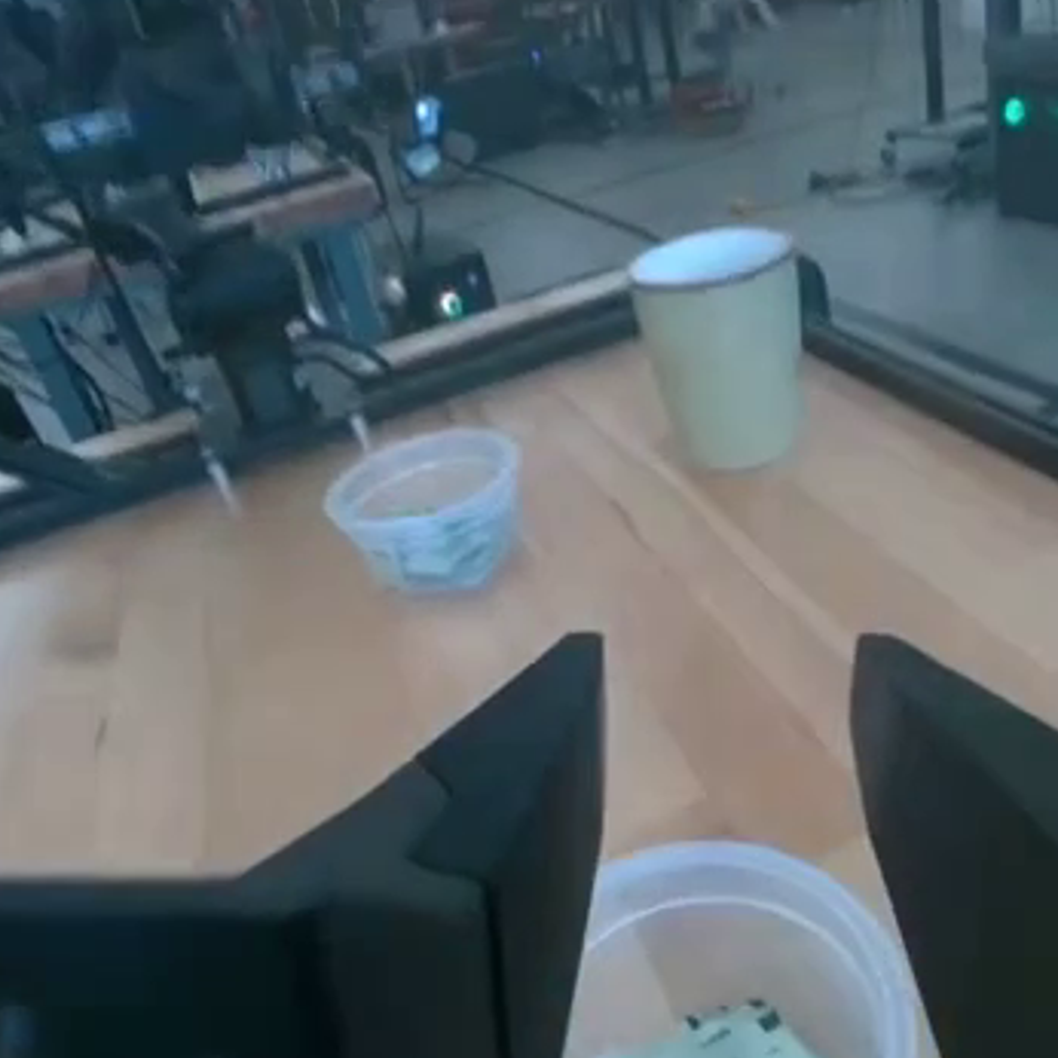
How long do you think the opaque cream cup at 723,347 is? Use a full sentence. The real-world length of the opaque cream cup at 723,347 comes to approximately 14 cm.
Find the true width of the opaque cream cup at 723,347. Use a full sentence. Measured across, the opaque cream cup at 723,347 comes to 8 cm.
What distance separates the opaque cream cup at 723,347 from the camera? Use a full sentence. The distance from the camera to the opaque cream cup at 723,347 is 52 cm.
